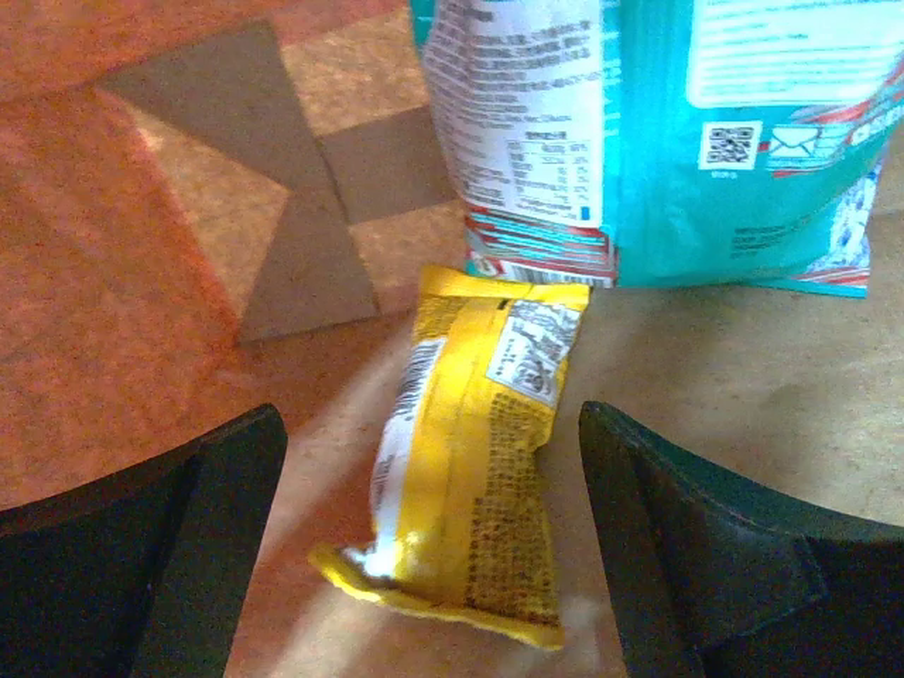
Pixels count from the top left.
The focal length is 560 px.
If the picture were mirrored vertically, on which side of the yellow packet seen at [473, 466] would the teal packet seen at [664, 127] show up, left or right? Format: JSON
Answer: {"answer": "right"}
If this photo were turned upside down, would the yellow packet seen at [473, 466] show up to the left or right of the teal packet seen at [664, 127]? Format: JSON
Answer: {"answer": "right"}
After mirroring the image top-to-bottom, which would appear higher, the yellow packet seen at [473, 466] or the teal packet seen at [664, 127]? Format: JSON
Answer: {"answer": "the yellow packet"}
